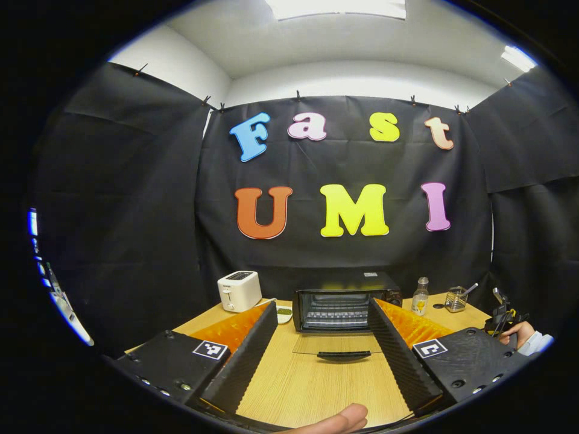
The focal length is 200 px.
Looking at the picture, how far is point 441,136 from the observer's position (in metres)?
0.811

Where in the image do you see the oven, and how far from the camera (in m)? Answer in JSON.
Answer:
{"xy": [345, 307], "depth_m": 0.620}

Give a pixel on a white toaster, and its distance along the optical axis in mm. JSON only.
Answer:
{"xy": [239, 291], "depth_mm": 661}

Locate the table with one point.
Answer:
[326,386]

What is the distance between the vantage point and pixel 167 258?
80.5 cm

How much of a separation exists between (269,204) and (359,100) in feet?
2.977

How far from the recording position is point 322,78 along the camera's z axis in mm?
1073

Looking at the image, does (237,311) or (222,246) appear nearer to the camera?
(237,311)

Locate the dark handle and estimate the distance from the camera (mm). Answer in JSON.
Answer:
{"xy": [343, 355], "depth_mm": 360}

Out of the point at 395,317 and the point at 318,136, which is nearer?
the point at 395,317

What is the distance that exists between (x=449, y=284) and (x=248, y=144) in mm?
1395

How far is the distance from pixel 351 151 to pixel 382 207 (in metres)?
0.367

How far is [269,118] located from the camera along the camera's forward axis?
3.384 feet

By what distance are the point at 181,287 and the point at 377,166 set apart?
1246 millimetres

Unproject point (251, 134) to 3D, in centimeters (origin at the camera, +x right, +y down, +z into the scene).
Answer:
(-24.5, -54.8, 103.7)

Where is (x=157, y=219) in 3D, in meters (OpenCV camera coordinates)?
(-0.648, 0.009, 0.779)

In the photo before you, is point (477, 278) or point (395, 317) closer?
point (395, 317)

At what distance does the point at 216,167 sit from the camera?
101.5cm

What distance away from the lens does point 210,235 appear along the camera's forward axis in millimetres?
992

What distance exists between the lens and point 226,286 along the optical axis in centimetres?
65.6

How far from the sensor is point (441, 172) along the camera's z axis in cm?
78.8
